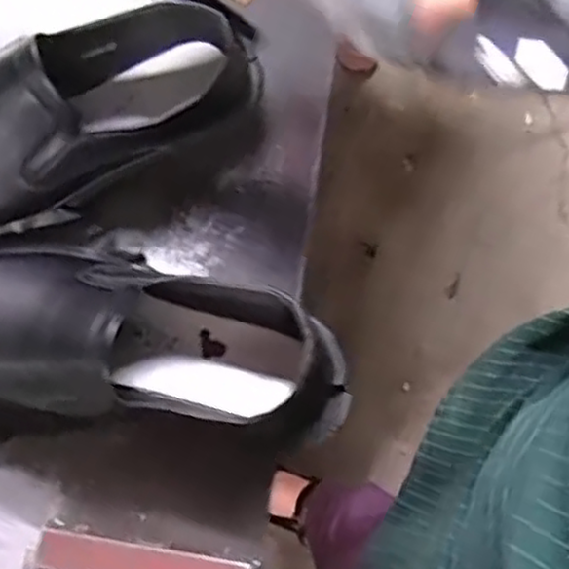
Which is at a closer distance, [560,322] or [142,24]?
[142,24]

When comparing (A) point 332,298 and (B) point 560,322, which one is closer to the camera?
(B) point 560,322

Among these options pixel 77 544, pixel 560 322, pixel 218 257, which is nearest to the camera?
pixel 77 544

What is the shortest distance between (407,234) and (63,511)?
3.238 ft

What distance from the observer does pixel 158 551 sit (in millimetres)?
470

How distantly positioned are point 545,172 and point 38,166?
1.058 meters

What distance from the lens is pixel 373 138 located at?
1.286 meters

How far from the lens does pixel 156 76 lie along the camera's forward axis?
20.52 inches

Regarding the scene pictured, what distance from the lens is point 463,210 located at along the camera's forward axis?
136.7 cm

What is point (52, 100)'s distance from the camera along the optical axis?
44.0cm

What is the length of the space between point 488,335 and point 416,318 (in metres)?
0.141

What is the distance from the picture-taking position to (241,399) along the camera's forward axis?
19.09 inches

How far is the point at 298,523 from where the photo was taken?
1.183m

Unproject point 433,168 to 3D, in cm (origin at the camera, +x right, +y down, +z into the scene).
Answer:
(26.6, -21.1, 132.2)

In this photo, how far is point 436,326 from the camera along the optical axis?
1.349m

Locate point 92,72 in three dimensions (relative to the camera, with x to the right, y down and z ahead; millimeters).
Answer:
(-140, -154, 512)

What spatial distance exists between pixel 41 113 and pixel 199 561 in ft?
0.995

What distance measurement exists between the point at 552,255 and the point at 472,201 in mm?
194

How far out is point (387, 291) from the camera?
133.3 centimetres

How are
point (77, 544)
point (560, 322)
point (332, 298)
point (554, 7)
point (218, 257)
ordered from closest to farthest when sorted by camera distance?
point (554, 7) → point (77, 544) → point (218, 257) → point (560, 322) → point (332, 298)

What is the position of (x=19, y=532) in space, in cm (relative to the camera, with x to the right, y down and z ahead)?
(-17.8, 16.6, 48.4)

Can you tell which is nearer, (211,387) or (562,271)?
(211,387)

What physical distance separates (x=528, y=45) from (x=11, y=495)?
0.418 m
